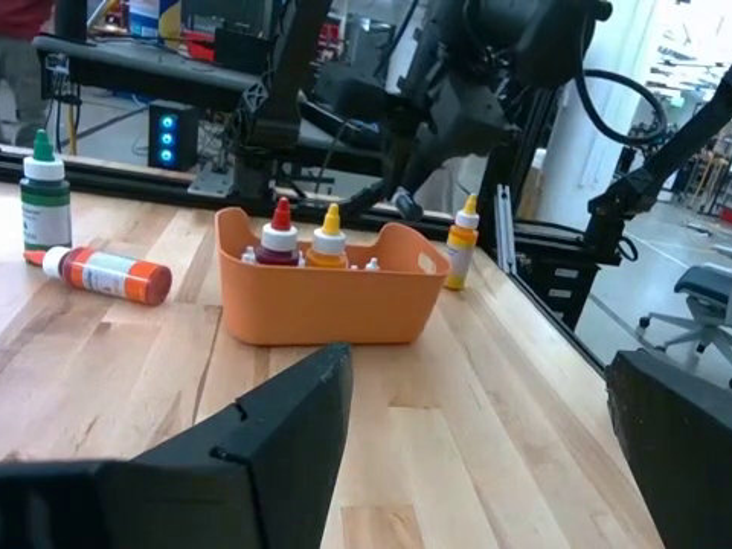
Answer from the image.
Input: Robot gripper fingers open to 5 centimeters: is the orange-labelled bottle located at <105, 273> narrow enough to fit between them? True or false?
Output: True
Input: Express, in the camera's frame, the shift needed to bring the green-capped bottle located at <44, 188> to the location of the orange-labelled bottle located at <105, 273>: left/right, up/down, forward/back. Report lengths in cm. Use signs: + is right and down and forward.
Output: [6.8, 7.8, -1.7]
